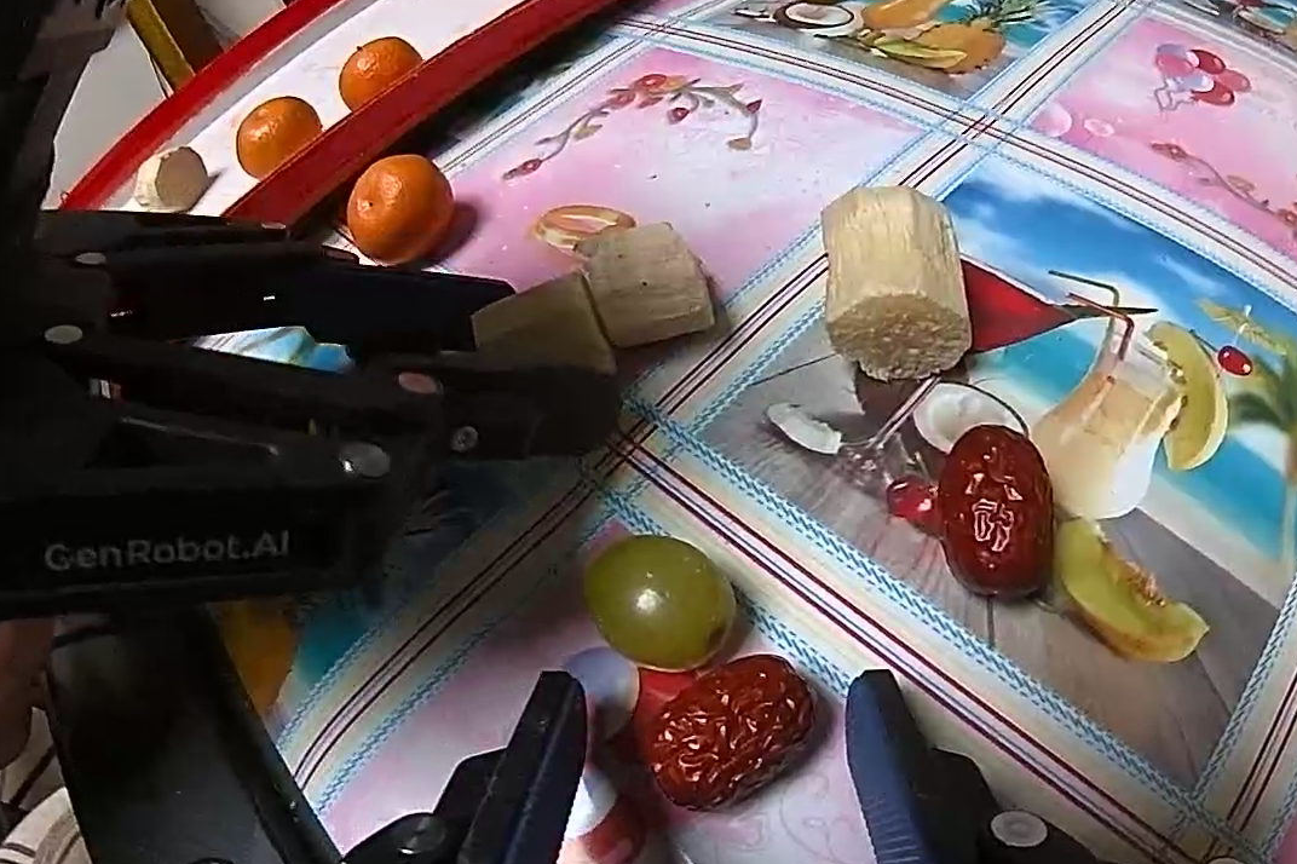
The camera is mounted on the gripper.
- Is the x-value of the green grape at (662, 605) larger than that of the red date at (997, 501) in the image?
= no
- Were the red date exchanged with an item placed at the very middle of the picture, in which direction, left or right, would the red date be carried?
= left
